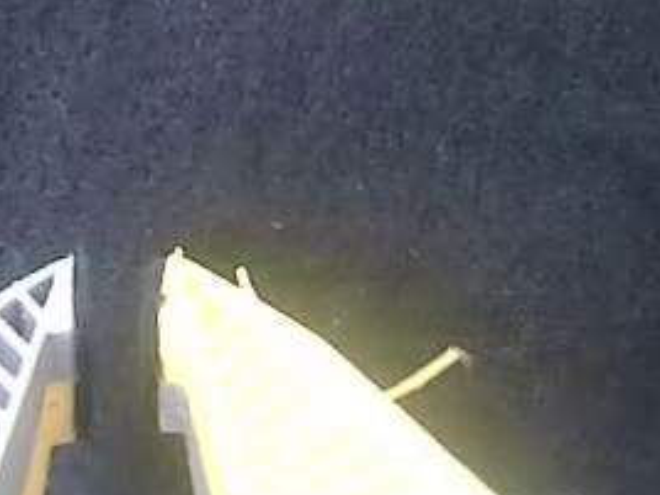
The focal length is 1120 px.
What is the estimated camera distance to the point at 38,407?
4.27 inches

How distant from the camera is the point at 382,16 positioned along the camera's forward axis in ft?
0.47

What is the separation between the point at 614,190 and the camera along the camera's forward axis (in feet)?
0.47

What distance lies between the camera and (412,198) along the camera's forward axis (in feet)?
0.46

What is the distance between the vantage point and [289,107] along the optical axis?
5.59 inches

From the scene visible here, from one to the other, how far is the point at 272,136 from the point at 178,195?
0.046 ft

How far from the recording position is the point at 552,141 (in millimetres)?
142

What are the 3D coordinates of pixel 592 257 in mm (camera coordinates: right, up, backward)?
(31, -1, -141)

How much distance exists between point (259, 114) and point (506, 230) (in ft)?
0.11

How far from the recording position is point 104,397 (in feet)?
0.44

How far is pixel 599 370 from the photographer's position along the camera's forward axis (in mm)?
139

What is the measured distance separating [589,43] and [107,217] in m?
0.07

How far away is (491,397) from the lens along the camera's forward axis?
0.14 m

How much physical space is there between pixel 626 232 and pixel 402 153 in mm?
28

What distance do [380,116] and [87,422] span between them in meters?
0.05

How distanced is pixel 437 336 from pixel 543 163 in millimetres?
25

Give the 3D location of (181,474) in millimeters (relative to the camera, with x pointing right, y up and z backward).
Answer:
(-18, -27, -135)

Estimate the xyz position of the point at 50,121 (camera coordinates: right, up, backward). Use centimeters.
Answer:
(-3.6, 1.6, -14.1)
